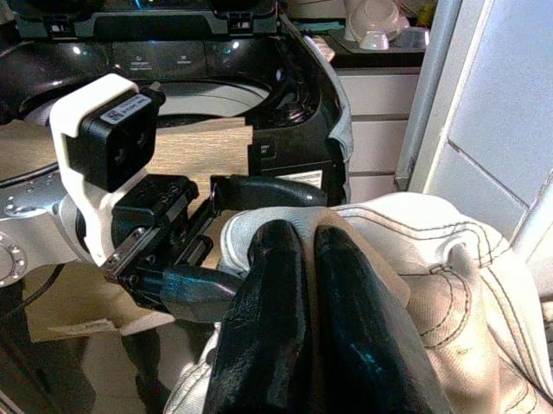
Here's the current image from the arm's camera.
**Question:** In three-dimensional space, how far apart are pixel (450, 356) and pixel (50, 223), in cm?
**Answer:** 21.9

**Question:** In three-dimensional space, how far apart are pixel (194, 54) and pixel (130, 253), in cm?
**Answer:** 63.8

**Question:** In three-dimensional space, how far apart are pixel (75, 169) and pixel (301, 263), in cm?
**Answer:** 13.4

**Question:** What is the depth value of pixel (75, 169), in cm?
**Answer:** 16.3

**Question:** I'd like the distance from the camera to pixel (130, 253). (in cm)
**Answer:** 16.8

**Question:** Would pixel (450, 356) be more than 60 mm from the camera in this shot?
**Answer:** Yes.

